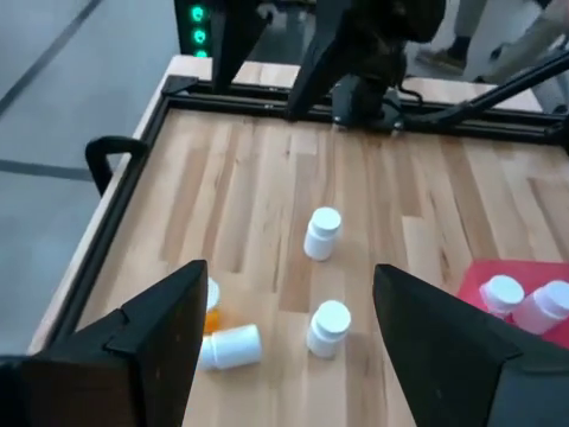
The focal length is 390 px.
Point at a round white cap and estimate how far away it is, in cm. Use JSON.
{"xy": [326, 217], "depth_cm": 48.1}
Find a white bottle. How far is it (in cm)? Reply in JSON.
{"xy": [548, 306], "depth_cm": 42.4}
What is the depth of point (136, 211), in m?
0.563
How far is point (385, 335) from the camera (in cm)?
9.8
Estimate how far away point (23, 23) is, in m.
2.642
